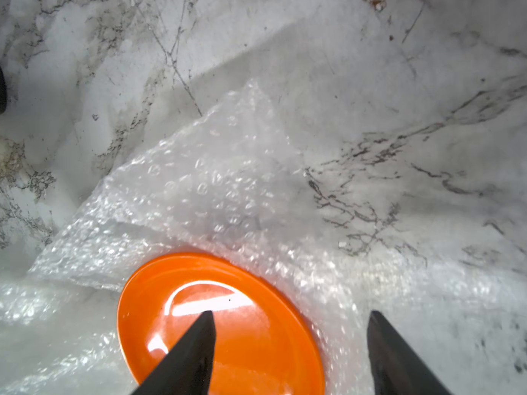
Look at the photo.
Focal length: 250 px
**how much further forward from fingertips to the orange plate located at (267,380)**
~1.7in

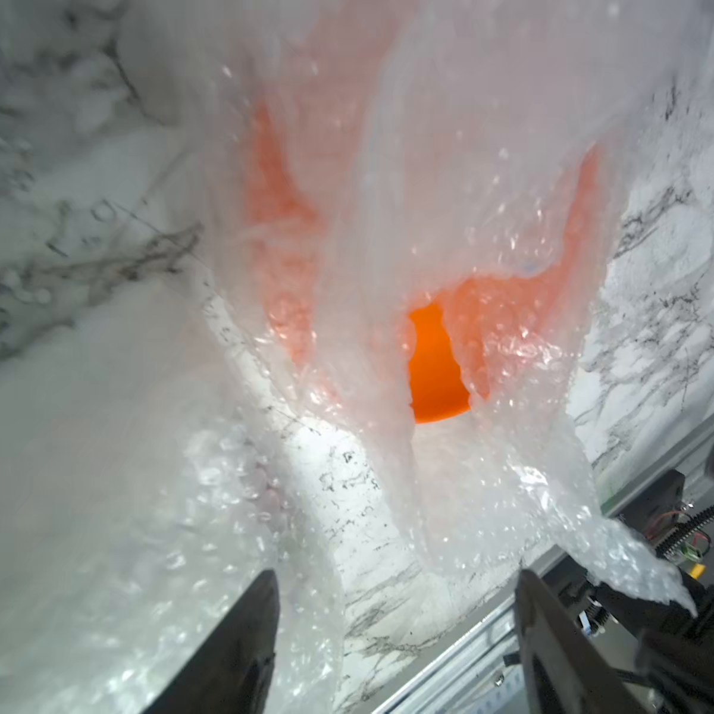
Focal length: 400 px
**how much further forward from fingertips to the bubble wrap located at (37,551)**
~1.2in

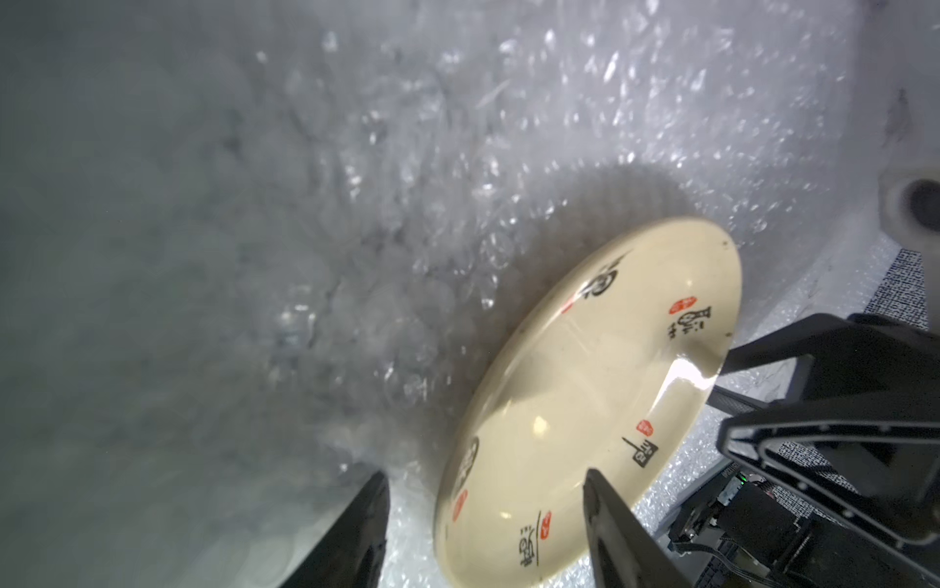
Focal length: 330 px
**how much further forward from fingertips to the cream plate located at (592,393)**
~1.5in

